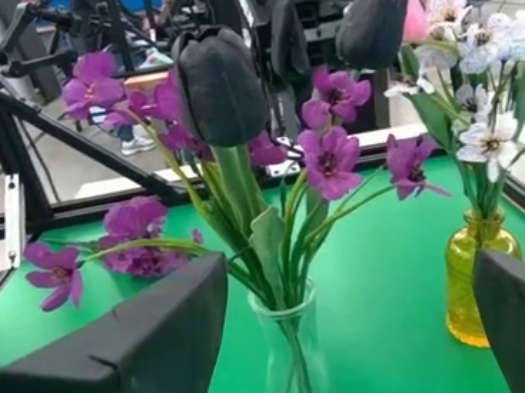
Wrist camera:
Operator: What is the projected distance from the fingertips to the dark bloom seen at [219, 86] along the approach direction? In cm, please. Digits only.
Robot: 7
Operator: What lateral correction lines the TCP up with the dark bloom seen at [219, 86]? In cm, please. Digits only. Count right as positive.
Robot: -4
